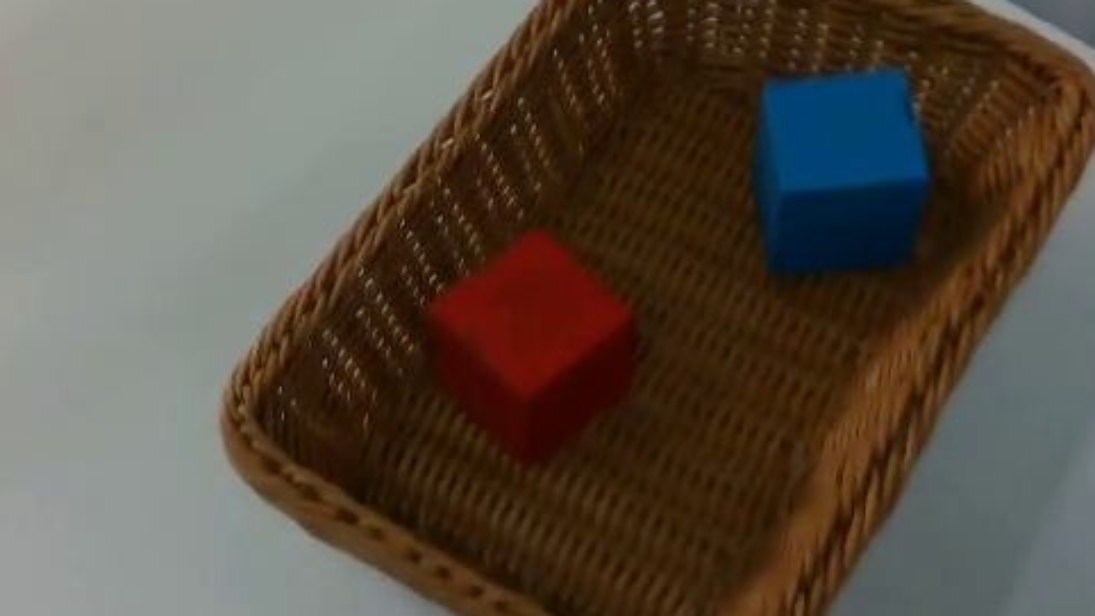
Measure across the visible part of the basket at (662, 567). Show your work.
Physical size ~ 19.6 cm
Opposite edges: (430, 137), (927, 435)
Apparent size = sqrt((927 - 430)**2 + (435 - 137)**2) = 579 px
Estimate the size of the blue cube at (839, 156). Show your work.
Physical size ~ 6.9 cm
Opposite edges: (832, 75), (851, 270)
Apparent size = sqrt((851 - 832)**2 + (270 - 75)**2) = 196 px
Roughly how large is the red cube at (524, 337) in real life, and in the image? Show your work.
Physical size ~ 6.6 cm
Opposite edges: (467, 280), (599, 412)
Apparent size = sqrt((599 - 467)**2 + (412 - 280)**2) = 187 px
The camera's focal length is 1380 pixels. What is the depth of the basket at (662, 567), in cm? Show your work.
Depth = focal length * physical size / apparent size = 1380 * 19.6 / 579 = 46.7 cm
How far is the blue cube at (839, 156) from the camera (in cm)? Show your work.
Depth = focal length * physical size / apparent size = 1380 * 6.9 / 196 = 48.6 cm
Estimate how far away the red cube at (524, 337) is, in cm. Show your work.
Depth = focal length * physical size / apparent size = 1380 * 6.6 / 187 = 48.7 cm
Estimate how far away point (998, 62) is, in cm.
49.5
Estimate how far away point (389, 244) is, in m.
0.471
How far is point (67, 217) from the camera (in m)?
0.562
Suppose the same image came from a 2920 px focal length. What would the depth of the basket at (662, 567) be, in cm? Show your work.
Depth = focal length * physical size / apparent size = 2920 * 19.6 / 579 = 98.8 cm
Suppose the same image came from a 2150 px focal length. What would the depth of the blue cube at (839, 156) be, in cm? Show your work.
Depth = focal length * physical size / apparent size = 2150 * 6.9 / 196 = 75.7 cm
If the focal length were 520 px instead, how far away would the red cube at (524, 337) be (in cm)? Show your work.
Depth = focal length * physical size / apparent size = 520 * 6.6 / 187 = 18.4 cm
